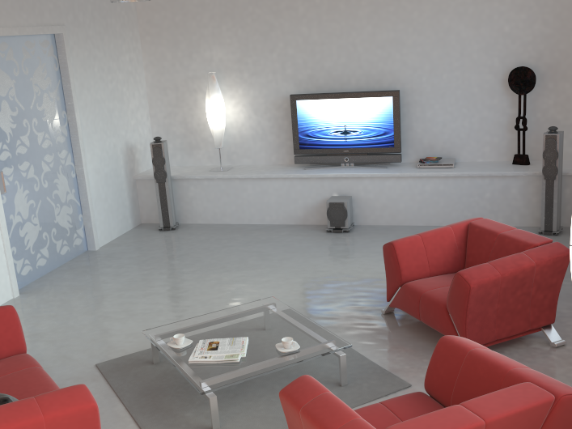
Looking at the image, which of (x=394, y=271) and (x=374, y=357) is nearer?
(x=374, y=357)

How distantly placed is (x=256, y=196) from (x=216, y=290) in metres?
2.38

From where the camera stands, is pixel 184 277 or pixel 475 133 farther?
pixel 475 133

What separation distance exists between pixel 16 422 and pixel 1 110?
443 cm

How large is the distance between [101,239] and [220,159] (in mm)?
1833

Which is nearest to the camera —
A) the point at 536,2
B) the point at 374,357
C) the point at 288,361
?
the point at 288,361

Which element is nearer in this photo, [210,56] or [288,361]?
[288,361]

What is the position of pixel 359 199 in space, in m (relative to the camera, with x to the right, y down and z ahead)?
(0.89, -0.18, 8.66)

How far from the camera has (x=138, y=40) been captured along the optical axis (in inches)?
375

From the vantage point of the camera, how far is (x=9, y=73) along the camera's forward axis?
23.6 feet

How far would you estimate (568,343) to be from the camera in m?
5.23

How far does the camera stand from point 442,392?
3.81m

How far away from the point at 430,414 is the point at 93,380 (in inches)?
117

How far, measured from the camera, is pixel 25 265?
7432 millimetres

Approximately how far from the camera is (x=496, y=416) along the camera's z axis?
3009 millimetres

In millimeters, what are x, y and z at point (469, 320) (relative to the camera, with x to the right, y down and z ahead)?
(1273, 737, 4922)

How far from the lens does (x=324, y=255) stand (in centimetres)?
769

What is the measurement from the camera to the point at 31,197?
753 cm

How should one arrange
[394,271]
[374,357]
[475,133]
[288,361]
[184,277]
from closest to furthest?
[288,361], [374,357], [394,271], [184,277], [475,133]

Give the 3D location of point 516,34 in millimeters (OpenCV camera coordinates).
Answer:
(2656, -2072, 8236)

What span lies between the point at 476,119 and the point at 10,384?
6185 mm

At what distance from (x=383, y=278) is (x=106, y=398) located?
9.76ft

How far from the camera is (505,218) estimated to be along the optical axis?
27.0 feet
